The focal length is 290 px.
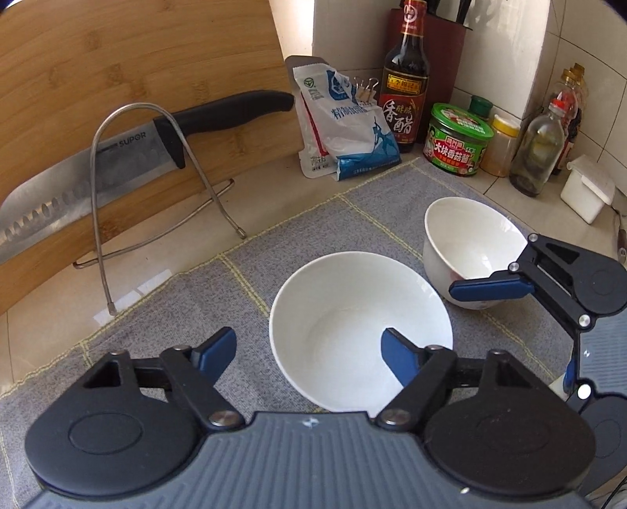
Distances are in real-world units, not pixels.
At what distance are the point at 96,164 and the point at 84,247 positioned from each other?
0.07 m

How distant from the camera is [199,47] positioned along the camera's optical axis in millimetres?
190

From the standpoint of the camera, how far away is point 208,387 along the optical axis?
0.243 ft

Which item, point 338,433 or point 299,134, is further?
point 299,134

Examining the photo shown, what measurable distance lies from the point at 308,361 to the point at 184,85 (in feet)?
0.78

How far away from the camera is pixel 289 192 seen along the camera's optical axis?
0.33m

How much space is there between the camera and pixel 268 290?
23.7 cm

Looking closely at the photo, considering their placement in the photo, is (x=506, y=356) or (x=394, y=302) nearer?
(x=506, y=356)

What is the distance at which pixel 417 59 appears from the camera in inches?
12.12

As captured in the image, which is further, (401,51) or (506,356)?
(401,51)

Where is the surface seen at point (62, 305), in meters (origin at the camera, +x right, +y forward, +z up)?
(-0.245, 0.208, -0.041)

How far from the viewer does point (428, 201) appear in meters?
0.33

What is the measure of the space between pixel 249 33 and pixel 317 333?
0.28 metres

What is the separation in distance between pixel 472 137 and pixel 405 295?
11.41 inches

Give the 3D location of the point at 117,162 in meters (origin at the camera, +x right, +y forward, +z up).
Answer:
(-0.145, 0.176, 0.076)

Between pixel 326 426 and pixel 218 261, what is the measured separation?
0.22 m

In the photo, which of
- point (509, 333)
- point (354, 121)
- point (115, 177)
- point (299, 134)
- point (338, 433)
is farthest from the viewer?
point (354, 121)

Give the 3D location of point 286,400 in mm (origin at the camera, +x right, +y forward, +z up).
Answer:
(-16, 178, -91)

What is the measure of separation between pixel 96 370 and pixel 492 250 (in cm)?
30.9

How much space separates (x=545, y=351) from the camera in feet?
0.65

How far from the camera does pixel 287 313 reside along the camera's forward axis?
0.573ft

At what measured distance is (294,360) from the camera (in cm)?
16.7

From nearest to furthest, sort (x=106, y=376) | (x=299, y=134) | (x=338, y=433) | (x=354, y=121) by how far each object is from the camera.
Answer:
1. (x=338, y=433)
2. (x=106, y=376)
3. (x=299, y=134)
4. (x=354, y=121)
